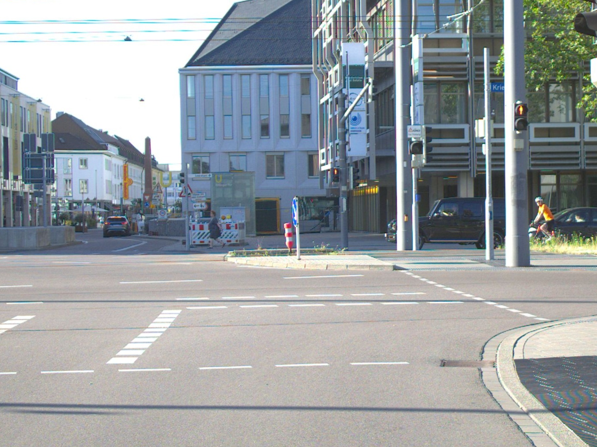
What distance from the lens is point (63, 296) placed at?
76.8 feet

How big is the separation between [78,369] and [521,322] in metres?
6.76

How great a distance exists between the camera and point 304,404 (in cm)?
1105

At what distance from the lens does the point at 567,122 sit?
65852mm

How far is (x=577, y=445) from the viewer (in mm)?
9207

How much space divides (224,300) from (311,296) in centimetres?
153

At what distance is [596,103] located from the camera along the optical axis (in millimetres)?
62113

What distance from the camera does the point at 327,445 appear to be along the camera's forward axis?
915cm

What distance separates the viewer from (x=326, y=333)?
16773 mm

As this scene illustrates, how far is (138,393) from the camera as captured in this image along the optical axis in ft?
38.5

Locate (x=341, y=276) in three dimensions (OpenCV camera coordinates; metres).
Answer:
(0.79, 0.96, 26.90)

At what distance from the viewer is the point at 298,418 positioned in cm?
1026

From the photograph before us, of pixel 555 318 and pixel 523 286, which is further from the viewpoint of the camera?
pixel 523 286

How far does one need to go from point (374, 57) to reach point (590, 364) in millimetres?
54103

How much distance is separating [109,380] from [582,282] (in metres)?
14.5

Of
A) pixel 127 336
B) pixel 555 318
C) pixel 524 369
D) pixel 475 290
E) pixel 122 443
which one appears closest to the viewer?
pixel 122 443

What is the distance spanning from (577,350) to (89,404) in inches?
219

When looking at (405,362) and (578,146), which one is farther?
(578,146)

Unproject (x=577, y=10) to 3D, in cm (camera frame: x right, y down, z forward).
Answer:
(1123, -854, 5926)

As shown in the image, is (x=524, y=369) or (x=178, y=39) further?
(x=178, y=39)

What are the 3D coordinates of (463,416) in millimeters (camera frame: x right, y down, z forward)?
(1154, 1345, 10342)

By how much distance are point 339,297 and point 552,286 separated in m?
3.99

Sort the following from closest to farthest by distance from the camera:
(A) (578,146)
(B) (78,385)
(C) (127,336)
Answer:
(B) (78,385) → (C) (127,336) → (A) (578,146)
